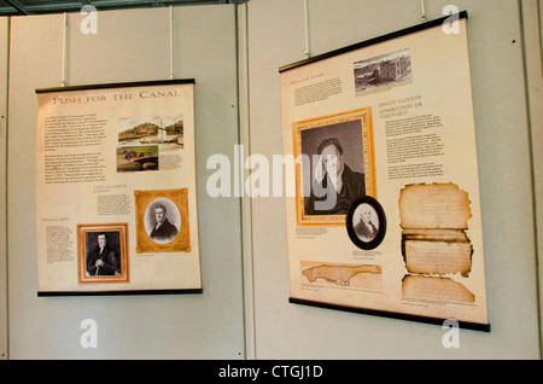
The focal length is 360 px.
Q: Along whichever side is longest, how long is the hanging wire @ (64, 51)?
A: Approx. 0.31 meters
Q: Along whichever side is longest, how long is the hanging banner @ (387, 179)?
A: Approx. 0.92 meters
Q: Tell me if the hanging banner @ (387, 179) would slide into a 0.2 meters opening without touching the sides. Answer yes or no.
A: No
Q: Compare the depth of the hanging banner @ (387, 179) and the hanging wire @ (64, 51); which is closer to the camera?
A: The hanging banner
